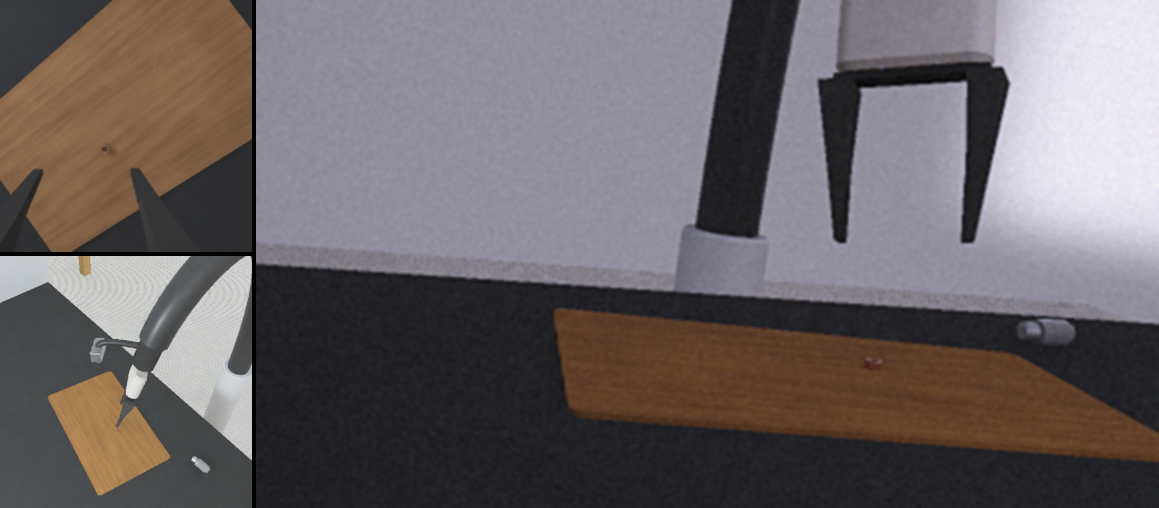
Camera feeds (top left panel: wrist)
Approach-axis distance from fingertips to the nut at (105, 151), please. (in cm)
around 6.9 centimetres
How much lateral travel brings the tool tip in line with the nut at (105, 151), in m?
0.017 metres to the right
